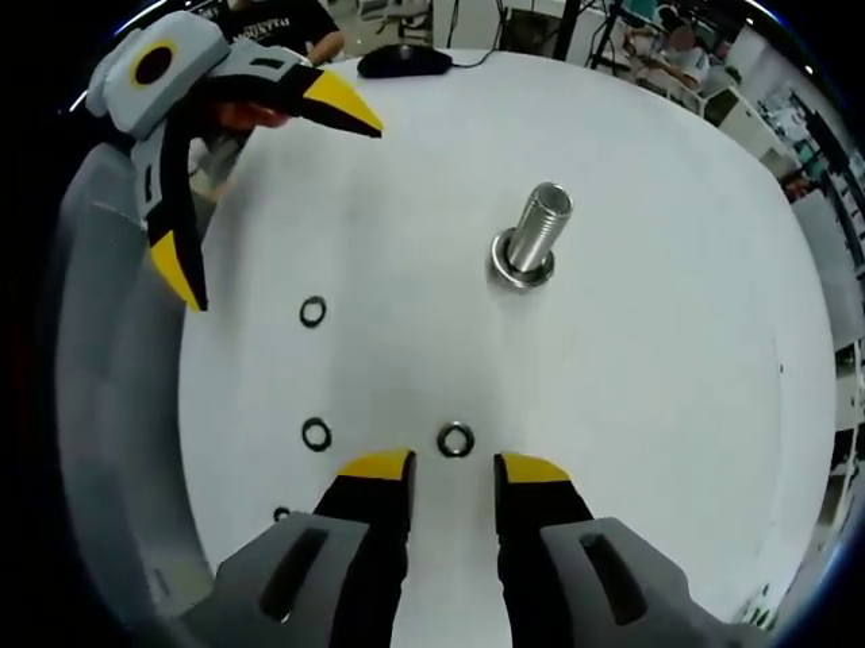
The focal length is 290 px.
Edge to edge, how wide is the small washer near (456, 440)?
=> 19mm
